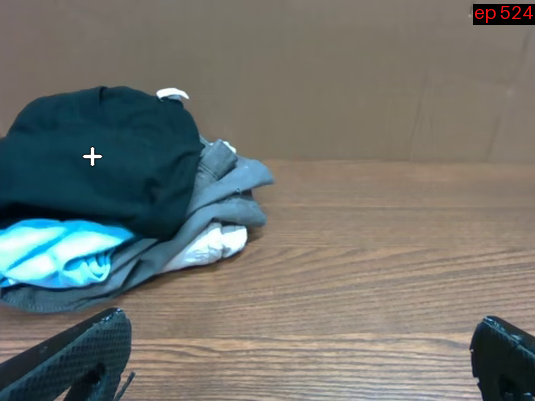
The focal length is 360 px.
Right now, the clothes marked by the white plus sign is 29.3 cm from the gripper tips.
